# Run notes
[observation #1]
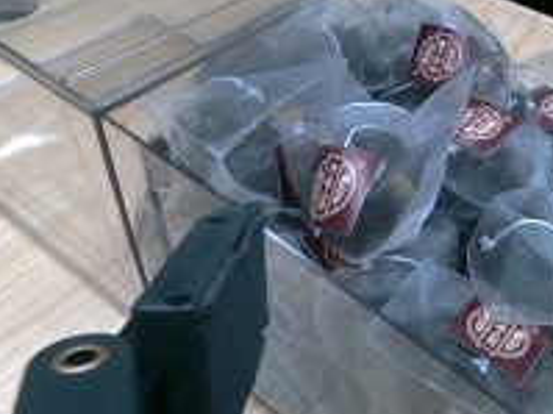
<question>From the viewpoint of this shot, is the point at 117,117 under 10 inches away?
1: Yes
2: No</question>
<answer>1</answer>
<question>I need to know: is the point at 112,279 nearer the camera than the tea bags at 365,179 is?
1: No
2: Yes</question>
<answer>1</answer>
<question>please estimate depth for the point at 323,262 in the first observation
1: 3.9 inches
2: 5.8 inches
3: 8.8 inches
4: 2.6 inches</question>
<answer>2</answer>
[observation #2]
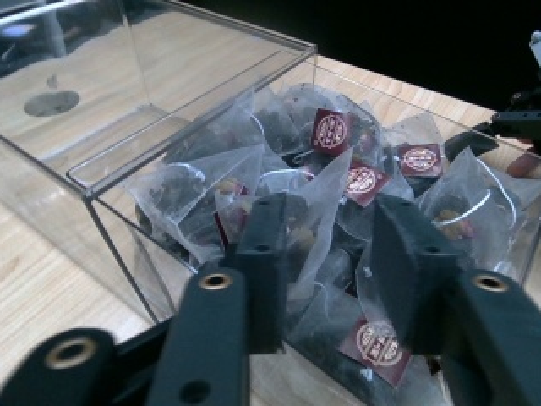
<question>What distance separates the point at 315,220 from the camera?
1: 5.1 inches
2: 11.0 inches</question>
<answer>1</answer>
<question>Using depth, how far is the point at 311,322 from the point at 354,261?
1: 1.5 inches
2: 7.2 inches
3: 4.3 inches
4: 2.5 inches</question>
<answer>1</answer>
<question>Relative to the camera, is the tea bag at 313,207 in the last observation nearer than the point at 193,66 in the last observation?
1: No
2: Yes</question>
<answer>2</answer>
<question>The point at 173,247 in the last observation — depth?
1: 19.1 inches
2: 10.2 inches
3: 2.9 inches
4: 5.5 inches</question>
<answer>4</answer>
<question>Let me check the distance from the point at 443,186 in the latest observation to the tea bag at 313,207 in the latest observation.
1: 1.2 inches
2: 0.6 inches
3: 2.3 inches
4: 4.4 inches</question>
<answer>3</answer>
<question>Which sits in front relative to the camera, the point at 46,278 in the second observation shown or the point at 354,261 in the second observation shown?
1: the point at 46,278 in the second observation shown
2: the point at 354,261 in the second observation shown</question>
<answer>2</answer>
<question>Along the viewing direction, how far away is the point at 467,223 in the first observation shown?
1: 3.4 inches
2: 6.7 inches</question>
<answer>2</answer>
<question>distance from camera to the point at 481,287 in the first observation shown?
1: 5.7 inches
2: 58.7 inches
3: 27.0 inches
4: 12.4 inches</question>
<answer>1</answer>
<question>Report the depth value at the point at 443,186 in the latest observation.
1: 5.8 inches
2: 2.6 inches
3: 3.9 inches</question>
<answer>1</answer>
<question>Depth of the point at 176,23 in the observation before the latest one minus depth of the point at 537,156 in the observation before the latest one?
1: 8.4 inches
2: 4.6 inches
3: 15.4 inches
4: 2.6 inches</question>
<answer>1</answer>
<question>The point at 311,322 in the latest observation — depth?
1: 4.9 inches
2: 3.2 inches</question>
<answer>1</answer>
